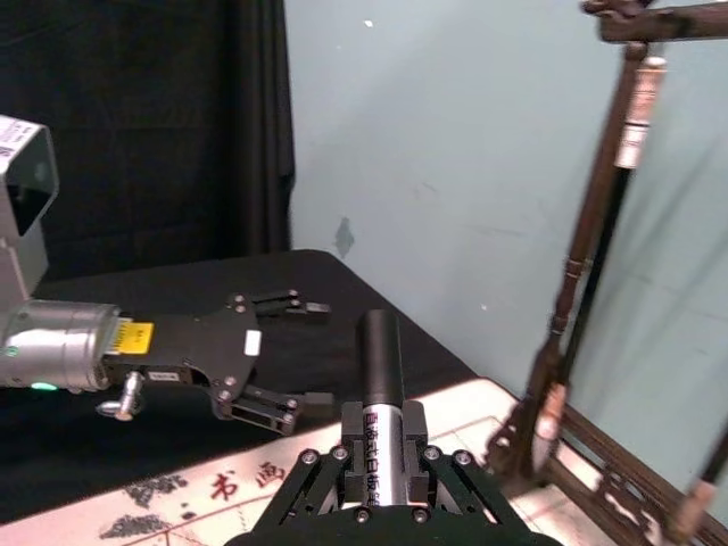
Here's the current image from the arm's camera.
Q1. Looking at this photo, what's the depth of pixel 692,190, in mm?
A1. 293 mm

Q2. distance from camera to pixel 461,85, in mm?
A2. 468 mm

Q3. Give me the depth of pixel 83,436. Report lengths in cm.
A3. 38.4 cm

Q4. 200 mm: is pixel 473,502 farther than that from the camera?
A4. no

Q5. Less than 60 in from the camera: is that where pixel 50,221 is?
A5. yes

